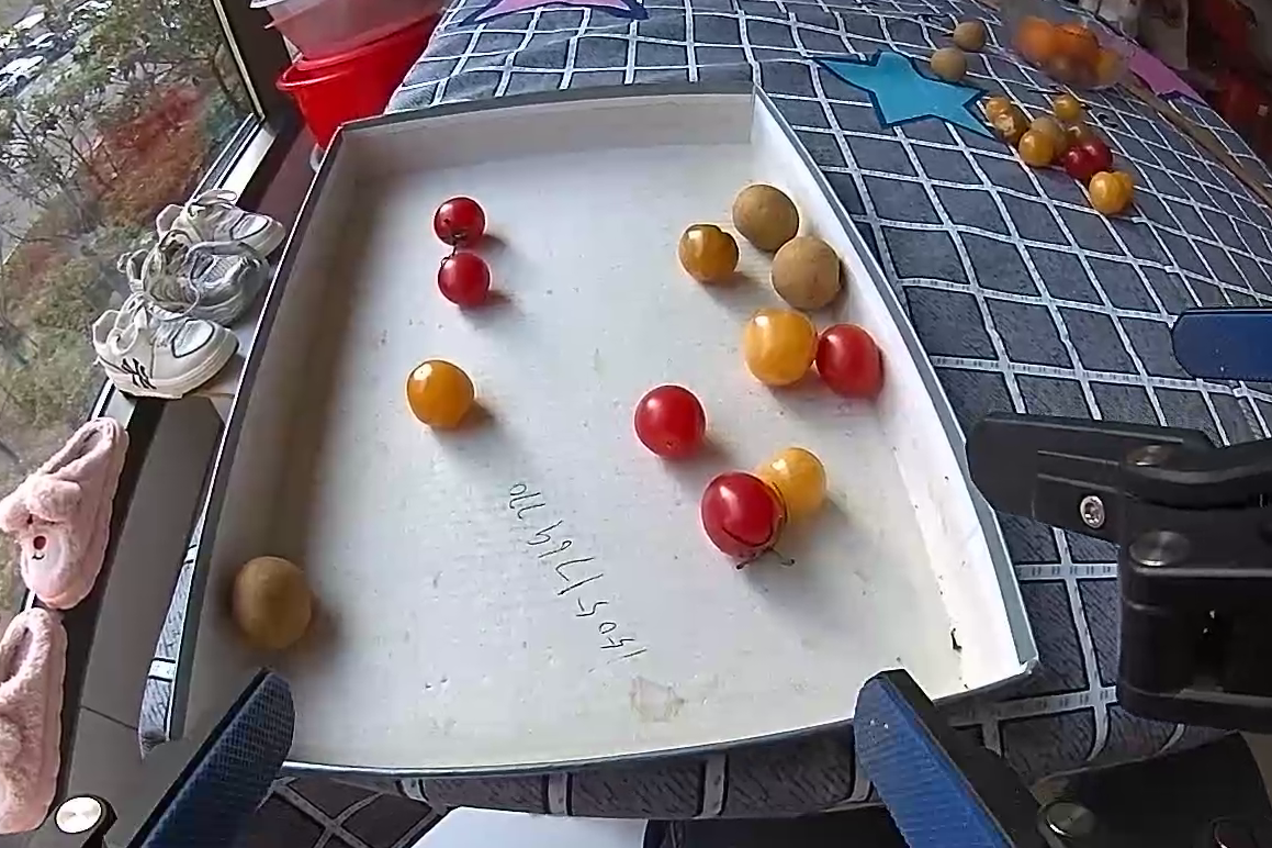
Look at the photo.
Operator: Camera-to-red tomato at [670, 416] range (inches)?
Robot: 7.5 in.
Operator: Quick check: width of the red tomato at [670, 416] (inches)?
Robot: 0.8 in.
